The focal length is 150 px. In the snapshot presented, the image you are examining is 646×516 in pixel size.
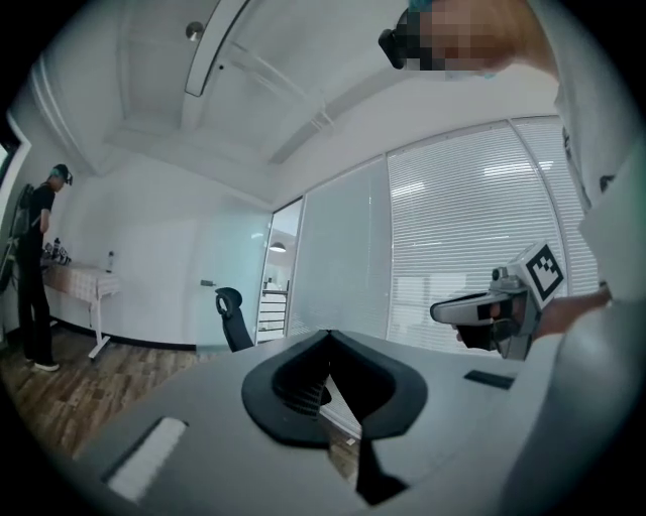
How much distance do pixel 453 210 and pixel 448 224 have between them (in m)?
0.101

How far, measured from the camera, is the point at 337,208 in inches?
58.93

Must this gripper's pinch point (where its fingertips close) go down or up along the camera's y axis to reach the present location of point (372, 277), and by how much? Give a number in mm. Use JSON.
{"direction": "down", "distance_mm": 105}

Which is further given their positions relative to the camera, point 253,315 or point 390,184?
point 253,315

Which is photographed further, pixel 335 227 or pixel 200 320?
pixel 200 320

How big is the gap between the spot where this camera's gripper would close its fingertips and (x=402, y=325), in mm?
979

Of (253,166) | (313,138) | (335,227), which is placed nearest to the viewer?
(335,227)

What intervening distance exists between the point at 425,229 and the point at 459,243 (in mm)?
233

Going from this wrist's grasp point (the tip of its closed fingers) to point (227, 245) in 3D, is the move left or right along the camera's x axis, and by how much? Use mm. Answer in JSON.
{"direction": "left", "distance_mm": 1469}

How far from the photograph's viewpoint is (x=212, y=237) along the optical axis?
189.6 cm

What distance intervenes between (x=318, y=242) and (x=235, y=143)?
248.4 cm

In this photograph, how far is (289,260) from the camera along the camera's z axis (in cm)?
280.7

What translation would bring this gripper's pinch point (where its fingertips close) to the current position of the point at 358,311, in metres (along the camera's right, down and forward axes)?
(0.246, 0.372, 0.997)

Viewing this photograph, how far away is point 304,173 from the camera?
6.721 feet

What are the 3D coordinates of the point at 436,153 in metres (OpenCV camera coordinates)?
(0.836, -0.776, 0.867)

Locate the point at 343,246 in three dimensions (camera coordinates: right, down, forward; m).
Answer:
(0.162, -0.088, 1.345)

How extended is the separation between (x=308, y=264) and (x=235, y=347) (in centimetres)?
109.6

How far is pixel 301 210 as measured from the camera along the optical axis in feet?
6.381

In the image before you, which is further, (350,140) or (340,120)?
(340,120)

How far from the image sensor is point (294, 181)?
2202mm

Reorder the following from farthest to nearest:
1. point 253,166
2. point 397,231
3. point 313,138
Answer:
point 253,166
point 313,138
point 397,231

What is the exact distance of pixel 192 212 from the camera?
169.4cm

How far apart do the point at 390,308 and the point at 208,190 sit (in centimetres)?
271.0

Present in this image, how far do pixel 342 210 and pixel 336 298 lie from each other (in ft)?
2.746

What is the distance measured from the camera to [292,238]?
8.784 feet

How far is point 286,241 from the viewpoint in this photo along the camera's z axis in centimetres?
268.9

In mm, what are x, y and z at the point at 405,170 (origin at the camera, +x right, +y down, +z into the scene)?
(633, -681, 1038)
